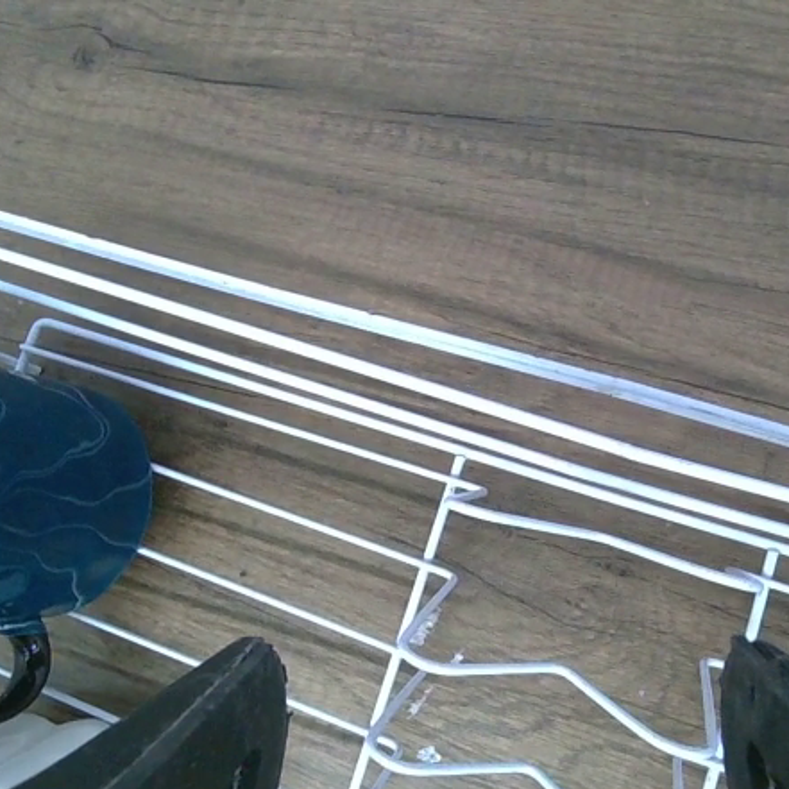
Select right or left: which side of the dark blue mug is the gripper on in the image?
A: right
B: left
A
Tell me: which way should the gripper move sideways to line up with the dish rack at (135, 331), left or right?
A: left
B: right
A
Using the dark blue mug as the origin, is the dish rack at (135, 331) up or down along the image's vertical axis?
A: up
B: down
A
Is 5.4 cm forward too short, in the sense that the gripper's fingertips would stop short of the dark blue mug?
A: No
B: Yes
B
